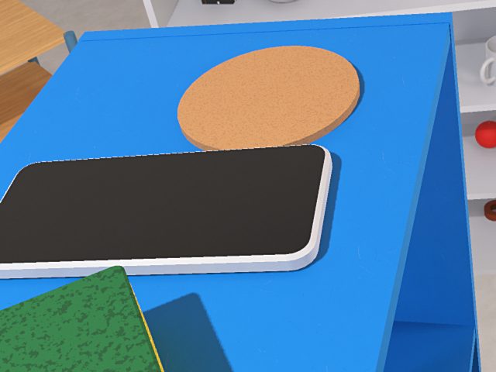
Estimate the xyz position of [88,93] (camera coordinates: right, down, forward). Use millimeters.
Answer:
(-84, -49, 477)

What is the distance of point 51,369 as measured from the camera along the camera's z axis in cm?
28.0

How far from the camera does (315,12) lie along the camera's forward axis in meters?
1.785

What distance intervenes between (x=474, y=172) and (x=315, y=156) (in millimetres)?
1723

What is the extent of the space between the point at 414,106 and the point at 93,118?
161 millimetres

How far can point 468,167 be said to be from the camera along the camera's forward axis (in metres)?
2.052

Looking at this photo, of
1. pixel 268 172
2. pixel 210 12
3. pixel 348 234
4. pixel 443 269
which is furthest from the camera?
pixel 210 12

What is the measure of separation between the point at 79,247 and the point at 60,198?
38 mm

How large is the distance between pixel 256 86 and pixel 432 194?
0.486ft

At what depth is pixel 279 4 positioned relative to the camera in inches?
72.70

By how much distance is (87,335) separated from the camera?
288 mm

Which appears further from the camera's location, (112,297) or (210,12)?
(210,12)

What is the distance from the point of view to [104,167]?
1.329 feet

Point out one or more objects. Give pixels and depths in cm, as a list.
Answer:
- coaster (269, 99): 42.8 cm

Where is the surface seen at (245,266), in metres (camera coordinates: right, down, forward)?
(-0.001, 0.030, 0.340)

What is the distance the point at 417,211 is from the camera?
542 mm

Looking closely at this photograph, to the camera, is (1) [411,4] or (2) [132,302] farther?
(1) [411,4]

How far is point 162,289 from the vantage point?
1.136 feet
